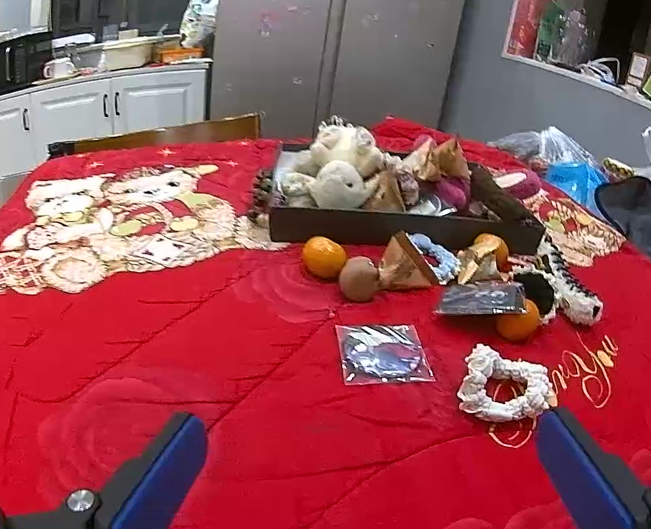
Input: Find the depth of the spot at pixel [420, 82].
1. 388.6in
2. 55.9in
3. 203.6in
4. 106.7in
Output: 2. 55.9in
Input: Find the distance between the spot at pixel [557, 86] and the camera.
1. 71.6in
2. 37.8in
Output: 2. 37.8in
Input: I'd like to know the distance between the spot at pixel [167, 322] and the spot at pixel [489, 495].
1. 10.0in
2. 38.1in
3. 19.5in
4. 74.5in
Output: 1. 10.0in
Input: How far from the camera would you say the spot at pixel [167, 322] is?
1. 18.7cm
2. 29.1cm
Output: 2. 29.1cm
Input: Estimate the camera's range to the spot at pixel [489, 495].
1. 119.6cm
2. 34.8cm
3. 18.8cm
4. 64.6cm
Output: 3. 18.8cm
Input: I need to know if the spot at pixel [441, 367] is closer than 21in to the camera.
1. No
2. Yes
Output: 2. Yes
